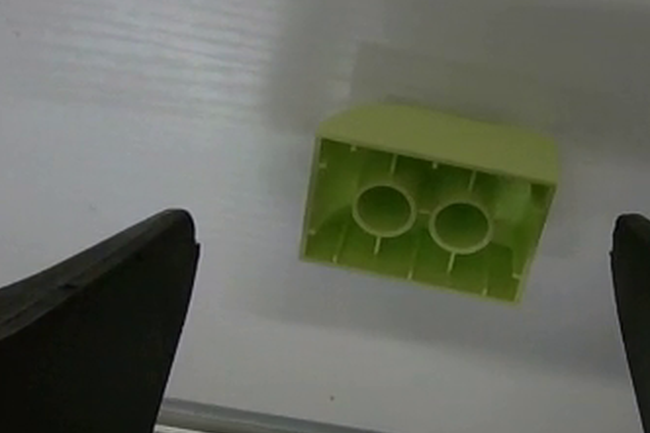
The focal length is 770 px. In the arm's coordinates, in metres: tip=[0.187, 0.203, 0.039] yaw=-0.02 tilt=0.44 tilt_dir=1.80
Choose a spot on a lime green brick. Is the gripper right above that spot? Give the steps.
Lime green brick: pixel (427, 196)
Going straight down, the gripper lands at: (405, 212)
Offset right in the image: about 0.005 m
Offset up in the image: about 0.002 m
Image right, in the arm's axes = (cos(yaw), sin(yaw)) = (cos(-0.02), sin(-0.02)) = (1.000, -0.020)
Image up, in the arm's axes = (-sin(yaw), cos(yaw)) = (0.020, 1.000)
Move = offset right * image right + offset up * image up = 0.005 * (1.000, -0.020) + 0.002 * (0.020, 1.000) = (0.005, 0.002) m
Goal = tip + move = (0.187, 0.203) + (0.005, 0.002) = (0.192, 0.205) m
Length of the move = sqrt(0.005^2 + 0.002^2) = 0.005 m
Lined up (within 0.02 m)? 0.005 < 0.02, so yes
